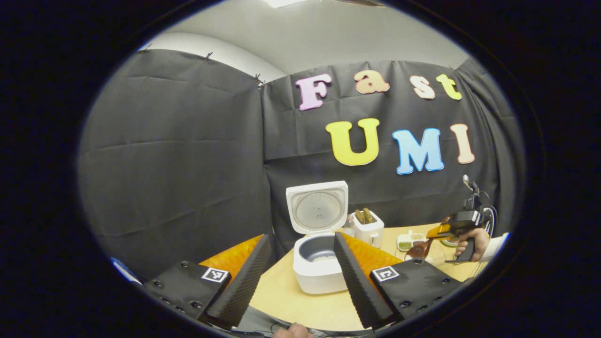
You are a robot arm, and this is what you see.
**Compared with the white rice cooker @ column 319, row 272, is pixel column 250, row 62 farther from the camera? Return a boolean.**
true

